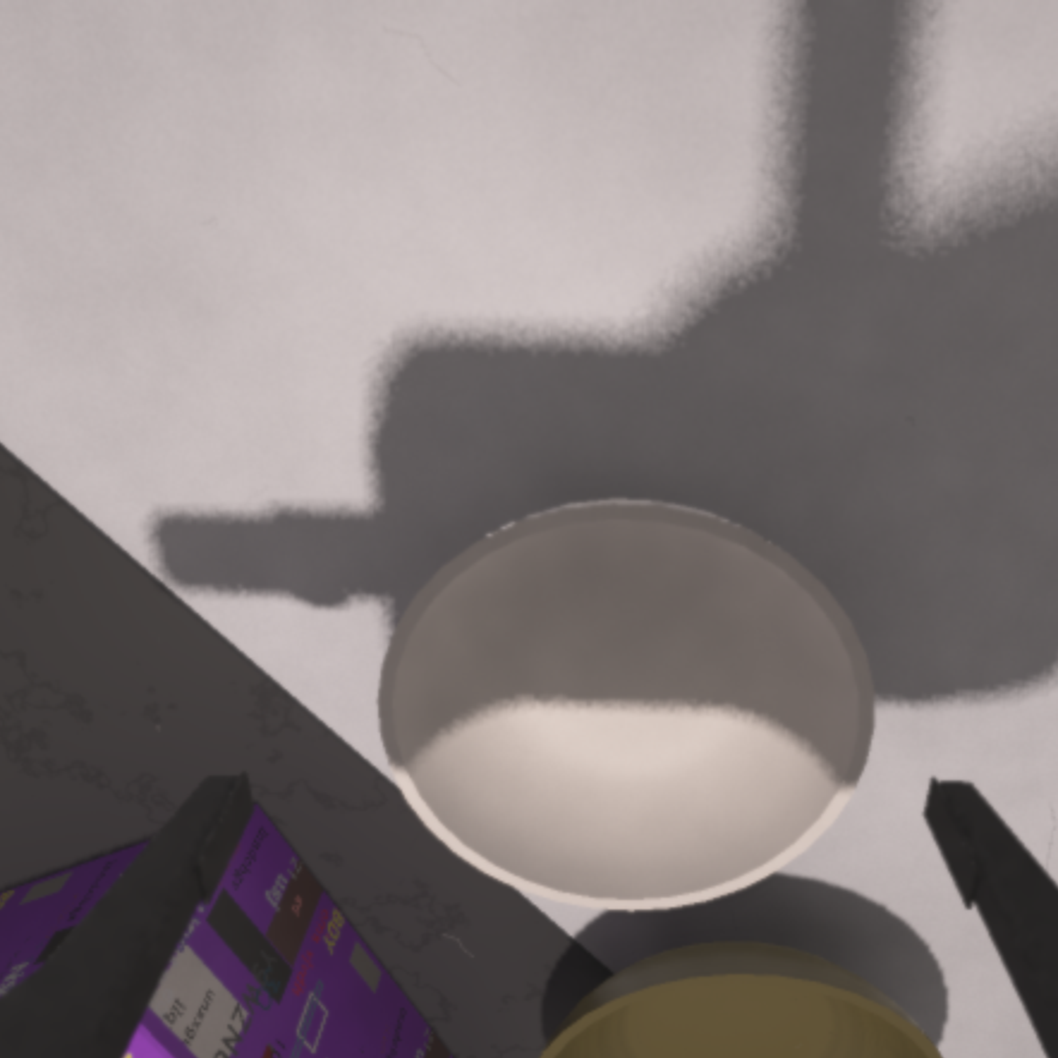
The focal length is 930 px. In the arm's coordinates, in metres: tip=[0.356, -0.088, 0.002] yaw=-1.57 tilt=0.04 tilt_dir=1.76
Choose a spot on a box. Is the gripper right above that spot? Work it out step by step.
Box: at (219, 1028)
Spot straight below the gripper: (600, 627)
Error right in the image ≈ -0.076 m
Error up in the image ≈ -0.069 m
Image right, in the arm's axes = (cos(yaw), sin(yaw)) = (cos(-1.57), sin(-1.57)) = (0.001, -1.000)
Image up, in the arm's axes = (-sin(yaw), cos(yaw)) = (1.000, 0.001)
Move = error right * image right + error up * image up = -0.076 * (0.001, -1.000) + (-0.069) * (1.000, 0.001) = (-0.069, 0.076) m
New position = tip + move = (0.356, -0.088) + (-0.069, 0.076) = (0.287, -0.012) m
Length of the move = sqrt((-0.069)^2 + 0.076^2) = 0.103 m
Lined up (within 0.02 m)? 0.103 >= 0.02, so no
